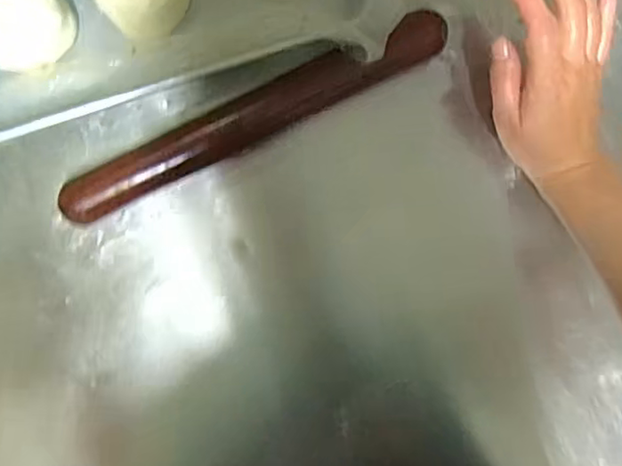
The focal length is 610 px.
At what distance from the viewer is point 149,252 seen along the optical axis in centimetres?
49.5

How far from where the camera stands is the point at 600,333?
0.514 m

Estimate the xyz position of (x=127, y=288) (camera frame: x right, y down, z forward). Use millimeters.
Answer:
(-149, 43, 495)

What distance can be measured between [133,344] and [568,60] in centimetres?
38.5

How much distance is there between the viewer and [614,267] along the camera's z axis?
1.378 ft

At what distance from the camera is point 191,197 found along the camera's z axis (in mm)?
495

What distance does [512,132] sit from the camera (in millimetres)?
444

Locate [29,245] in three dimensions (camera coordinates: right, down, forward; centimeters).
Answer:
(-22.8, 0.9, 48.6)

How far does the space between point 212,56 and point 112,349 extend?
24.6cm

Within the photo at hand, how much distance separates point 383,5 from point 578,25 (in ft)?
0.434

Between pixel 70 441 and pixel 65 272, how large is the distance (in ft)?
0.425

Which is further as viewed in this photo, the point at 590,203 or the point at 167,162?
the point at 167,162

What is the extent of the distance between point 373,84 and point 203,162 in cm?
15.2

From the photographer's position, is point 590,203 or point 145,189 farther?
point 145,189

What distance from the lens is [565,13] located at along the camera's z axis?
404mm

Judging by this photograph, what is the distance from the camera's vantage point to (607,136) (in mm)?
514

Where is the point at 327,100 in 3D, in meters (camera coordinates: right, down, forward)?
(0.012, -0.111, 0.502)

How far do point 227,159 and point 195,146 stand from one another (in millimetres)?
30

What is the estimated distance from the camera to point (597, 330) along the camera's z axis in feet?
1.682

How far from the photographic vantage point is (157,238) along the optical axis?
0.494 metres
